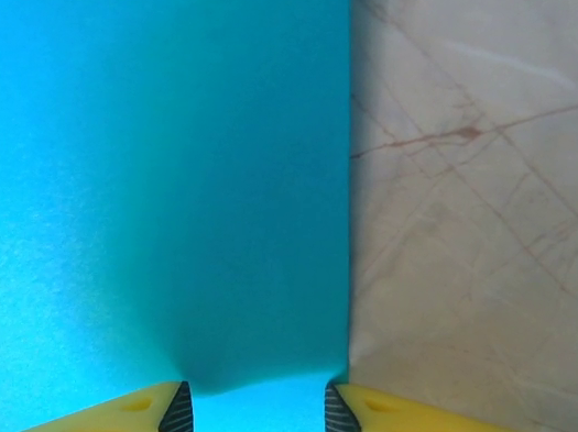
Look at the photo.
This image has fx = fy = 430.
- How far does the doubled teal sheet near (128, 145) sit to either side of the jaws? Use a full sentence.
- Seen from the wrist camera, the doubled teal sheet near (128, 145) is offset from the fingertips by 0.9 in to the left.
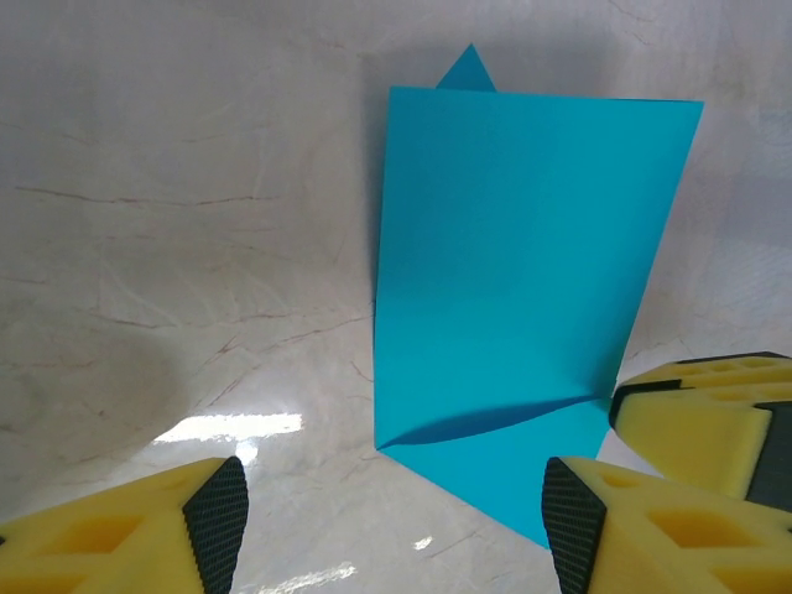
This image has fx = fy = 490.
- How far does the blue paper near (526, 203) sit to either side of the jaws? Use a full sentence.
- Seen from the wrist camera, the blue paper near (526, 203) is offset from the fingertips by 1.6 in to the right.
